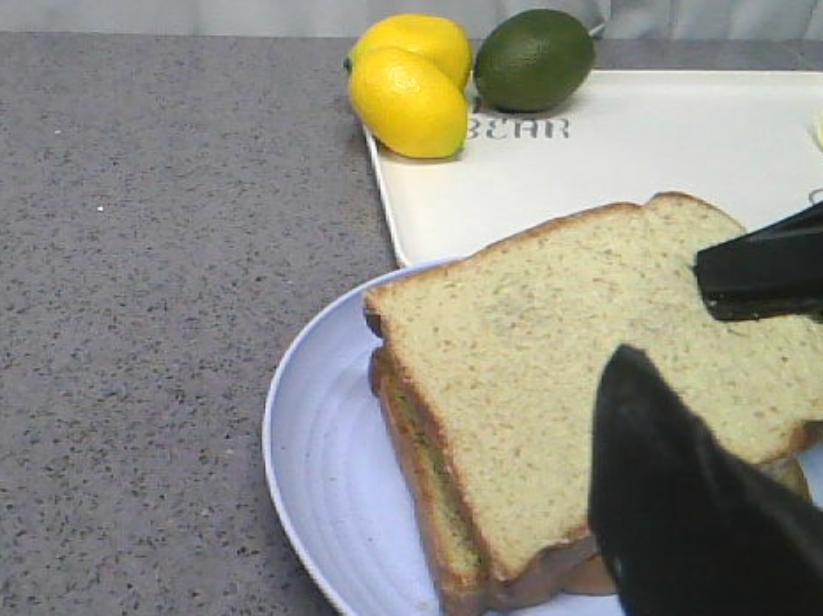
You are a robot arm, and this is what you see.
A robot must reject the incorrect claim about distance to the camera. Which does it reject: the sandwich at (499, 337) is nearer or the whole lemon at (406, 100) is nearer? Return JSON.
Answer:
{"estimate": "the whole lemon is nearer"}
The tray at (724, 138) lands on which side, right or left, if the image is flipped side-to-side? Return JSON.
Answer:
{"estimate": "left"}
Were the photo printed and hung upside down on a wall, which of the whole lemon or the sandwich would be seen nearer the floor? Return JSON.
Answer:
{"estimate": "the whole lemon"}
